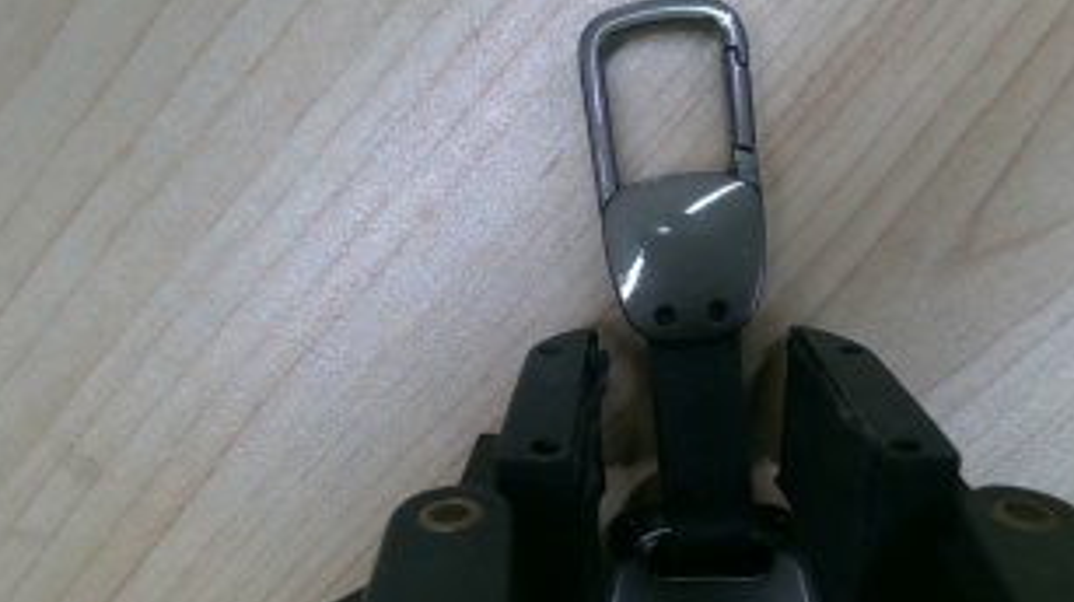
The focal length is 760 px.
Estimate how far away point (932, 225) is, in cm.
10.4
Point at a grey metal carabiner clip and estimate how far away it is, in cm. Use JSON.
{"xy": [680, 218], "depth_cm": 8.3}
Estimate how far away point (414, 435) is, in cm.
11.4
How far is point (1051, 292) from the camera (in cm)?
10.6
